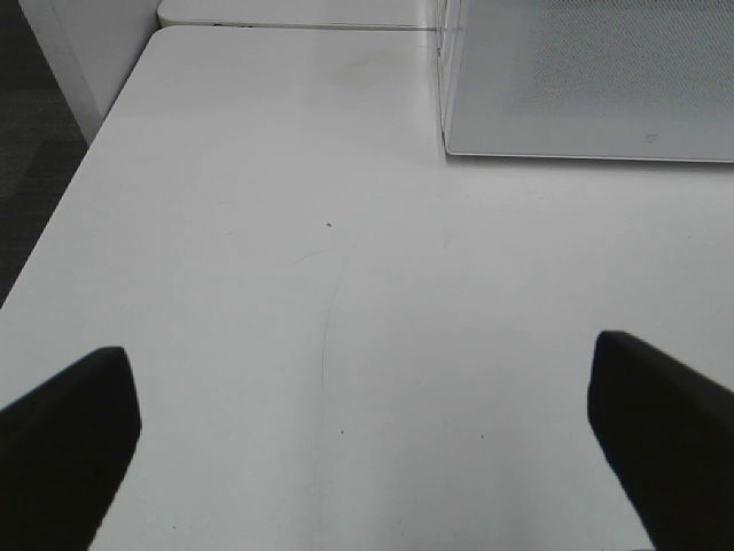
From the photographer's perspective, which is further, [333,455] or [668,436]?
[333,455]

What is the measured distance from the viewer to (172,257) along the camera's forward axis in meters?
0.463

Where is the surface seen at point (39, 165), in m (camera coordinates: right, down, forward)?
(-0.969, -0.251, 1.702)

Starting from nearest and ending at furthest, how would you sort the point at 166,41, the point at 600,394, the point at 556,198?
the point at 600,394
the point at 556,198
the point at 166,41

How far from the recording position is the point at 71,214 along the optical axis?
0.496 meters

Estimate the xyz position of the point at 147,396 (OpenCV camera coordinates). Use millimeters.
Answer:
(-146, 98, 384)

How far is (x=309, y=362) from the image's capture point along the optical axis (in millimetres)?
400

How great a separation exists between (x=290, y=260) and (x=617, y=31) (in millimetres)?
305

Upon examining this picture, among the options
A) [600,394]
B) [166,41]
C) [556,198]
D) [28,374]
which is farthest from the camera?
[166,41]

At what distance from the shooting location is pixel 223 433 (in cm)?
36.7

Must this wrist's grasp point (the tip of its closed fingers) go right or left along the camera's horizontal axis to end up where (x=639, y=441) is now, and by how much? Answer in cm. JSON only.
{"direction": "right", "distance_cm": 5.0}

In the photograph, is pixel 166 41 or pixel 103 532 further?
pixel 166 41

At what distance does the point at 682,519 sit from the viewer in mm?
92

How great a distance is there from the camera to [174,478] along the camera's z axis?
1.144 ft

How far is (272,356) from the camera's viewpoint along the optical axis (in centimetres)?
40.3

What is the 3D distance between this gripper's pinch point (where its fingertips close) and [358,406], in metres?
0.267

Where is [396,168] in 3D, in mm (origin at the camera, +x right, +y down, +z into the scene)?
(30, -78, 534)

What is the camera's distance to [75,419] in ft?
0.321

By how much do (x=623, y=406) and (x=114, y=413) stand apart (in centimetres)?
9.8

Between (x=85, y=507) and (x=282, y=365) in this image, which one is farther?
(x=282, y=365)

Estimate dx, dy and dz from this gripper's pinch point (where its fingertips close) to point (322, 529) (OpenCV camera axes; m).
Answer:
(-0.024, 0.129, 0.209)

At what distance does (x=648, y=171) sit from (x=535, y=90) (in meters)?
0.147

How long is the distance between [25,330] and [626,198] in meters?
0.499

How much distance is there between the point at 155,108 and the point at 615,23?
44.0 centimetres

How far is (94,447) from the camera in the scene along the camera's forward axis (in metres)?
0.104

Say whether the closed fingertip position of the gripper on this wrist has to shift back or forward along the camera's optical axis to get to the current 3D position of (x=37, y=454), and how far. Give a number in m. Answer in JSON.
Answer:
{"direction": "back", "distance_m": 0.033}

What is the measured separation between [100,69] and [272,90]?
0.562ft
